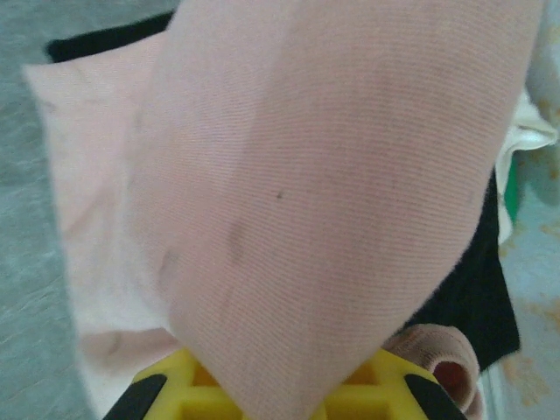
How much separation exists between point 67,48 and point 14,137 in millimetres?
89

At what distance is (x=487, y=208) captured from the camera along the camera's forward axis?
20.8 cm

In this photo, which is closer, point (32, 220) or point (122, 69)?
point (122, 69)

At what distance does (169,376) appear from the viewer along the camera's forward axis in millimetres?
62

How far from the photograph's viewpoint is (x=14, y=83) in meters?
0.23

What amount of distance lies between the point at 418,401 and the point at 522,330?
308mm

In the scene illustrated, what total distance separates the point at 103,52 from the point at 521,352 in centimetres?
38.4

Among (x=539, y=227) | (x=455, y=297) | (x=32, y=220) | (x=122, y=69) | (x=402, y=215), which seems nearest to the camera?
(x=402, y=215)

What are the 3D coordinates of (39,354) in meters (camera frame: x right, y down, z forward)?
(-0.168, 0.102, 0.233)

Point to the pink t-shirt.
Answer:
(332,175)

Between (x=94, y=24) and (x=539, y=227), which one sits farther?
(x=539, y=227)

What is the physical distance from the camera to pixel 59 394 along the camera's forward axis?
0.771 feet

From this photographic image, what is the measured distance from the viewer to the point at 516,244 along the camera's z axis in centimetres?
29.2

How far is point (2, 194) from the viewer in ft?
0.75

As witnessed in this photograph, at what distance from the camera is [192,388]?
0.06 metres

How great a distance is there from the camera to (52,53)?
0.604 ft

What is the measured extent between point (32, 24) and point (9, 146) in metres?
0.09

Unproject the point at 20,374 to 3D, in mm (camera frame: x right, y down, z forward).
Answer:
(-179, 114, 231)
